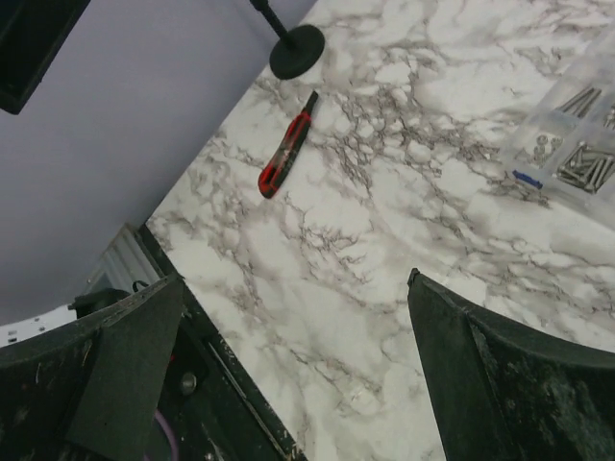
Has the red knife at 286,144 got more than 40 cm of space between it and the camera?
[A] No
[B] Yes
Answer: [B] Yes
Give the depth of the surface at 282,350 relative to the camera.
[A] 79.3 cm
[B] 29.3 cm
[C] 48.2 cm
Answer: [C] 48.2 cm
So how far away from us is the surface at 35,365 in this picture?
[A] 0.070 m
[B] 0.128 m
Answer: [A] 0.070 m
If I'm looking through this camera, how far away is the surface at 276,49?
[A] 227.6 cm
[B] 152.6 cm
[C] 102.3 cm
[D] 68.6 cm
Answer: [D] 68.6 cm
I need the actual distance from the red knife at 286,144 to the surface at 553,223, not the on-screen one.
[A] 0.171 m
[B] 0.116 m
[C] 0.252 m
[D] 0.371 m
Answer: [D] 0.371 m
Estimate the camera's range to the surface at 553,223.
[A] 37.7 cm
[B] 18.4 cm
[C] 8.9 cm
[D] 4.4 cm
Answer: [A] 37.7 cm
